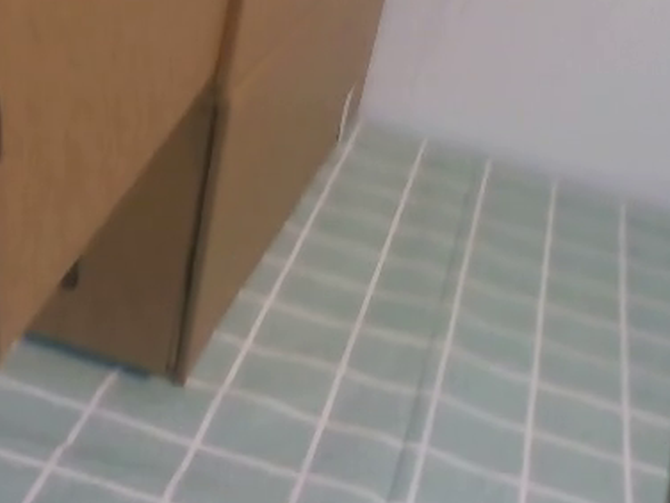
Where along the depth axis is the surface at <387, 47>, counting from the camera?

732 millimeters

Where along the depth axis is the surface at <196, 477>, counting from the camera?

435 millimeters

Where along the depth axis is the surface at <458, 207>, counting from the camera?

682 millimeters

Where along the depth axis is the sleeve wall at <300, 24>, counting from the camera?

488 millimeters

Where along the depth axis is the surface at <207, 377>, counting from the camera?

490 millimeters

